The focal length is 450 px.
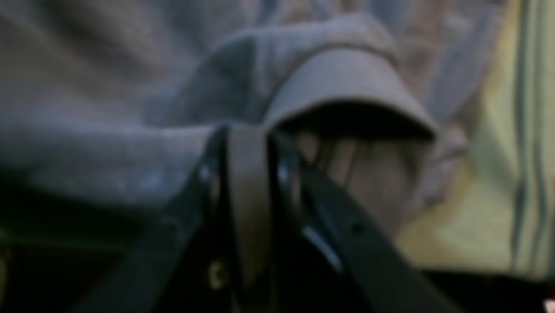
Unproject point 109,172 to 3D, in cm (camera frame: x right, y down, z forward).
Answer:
(-6.0, 0.6, 15.8)

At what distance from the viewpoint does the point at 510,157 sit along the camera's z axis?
0.197m

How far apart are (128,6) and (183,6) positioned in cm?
2.2

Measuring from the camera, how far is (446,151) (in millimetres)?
189

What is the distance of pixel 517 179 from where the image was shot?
195 millimetres

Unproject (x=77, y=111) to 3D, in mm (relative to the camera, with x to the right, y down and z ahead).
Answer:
(-76, -17, 170)

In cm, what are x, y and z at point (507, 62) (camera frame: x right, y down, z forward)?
(10.3, -4.2, 20.7)

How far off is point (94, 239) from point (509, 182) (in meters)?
0.181

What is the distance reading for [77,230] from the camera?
191 millimetres

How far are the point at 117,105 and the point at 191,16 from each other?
4.6 cm

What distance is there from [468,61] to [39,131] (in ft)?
0.570

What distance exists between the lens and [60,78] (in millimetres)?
175

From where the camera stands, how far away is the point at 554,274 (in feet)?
0.616

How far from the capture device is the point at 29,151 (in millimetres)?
161

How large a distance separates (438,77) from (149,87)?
0.118m

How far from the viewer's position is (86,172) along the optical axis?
159 millimetres

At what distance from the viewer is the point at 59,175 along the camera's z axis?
16.0 cm

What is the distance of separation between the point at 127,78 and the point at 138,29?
2.1cm
